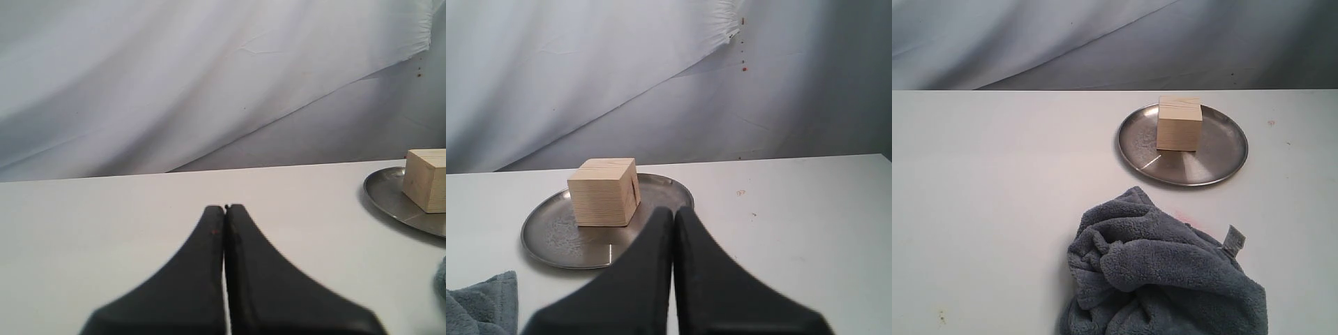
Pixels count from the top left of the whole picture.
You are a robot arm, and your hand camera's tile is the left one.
The left/right gap between the gripper fingers and the cube at pixel column 426, row 179 measures 253 mm to the right.
Judging by eye, the cube at pixel column 426, row 179 is 431 mm from the camera.
